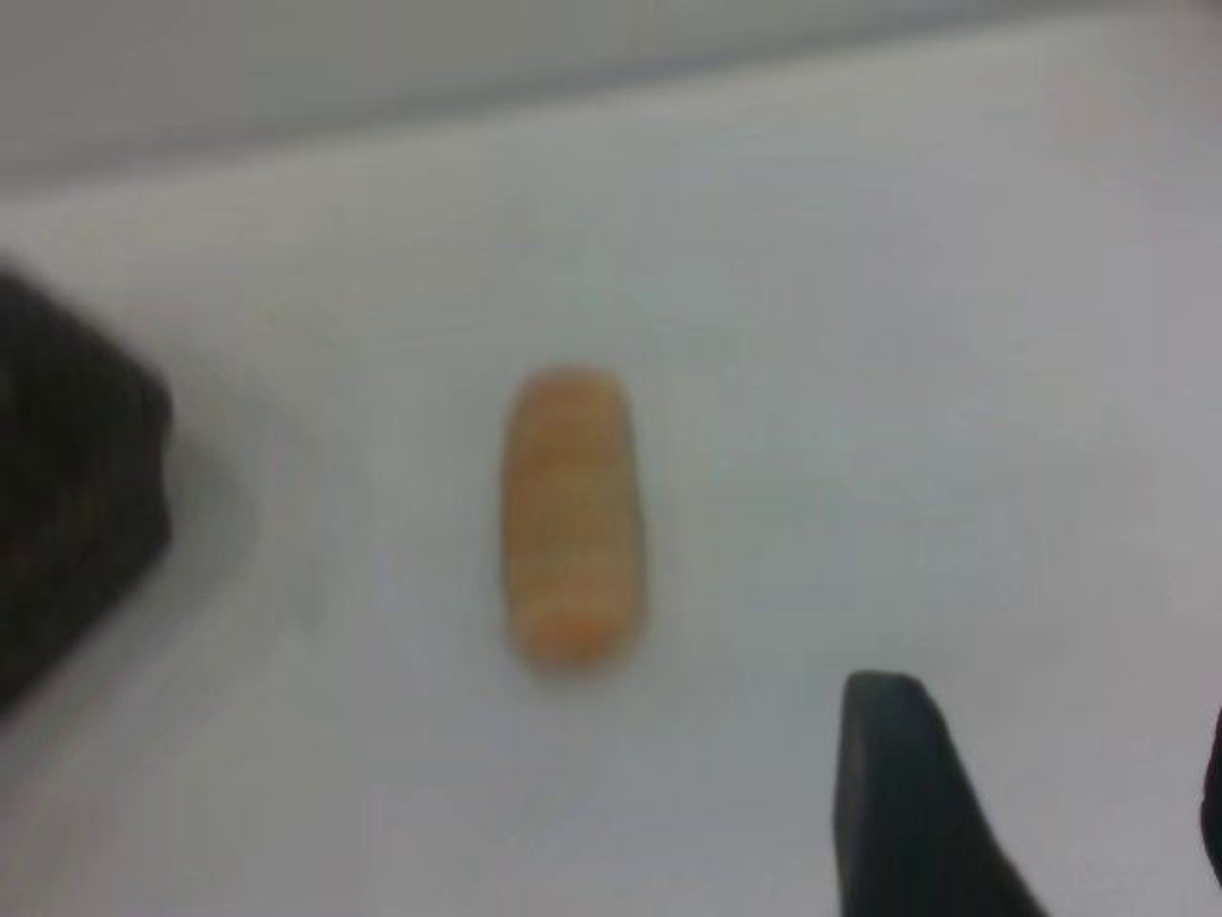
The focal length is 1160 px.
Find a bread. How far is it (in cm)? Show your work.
Position in the image: (569, 512)
Edges: (502, 522), (643, 516)
Size in the image = sqrt((643 - 502)^2 + (522 - 516)^2) = 141 px
Actual size ≈ 6.3 cm
Depth = focal length * actual size / size in the image = 1160 * 6.3 / 141 = 51.8 cm
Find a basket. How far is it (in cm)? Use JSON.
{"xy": [67, 497], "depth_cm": 51.2}
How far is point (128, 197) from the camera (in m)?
0.748
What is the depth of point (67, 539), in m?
0.514
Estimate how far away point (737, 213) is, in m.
0.641
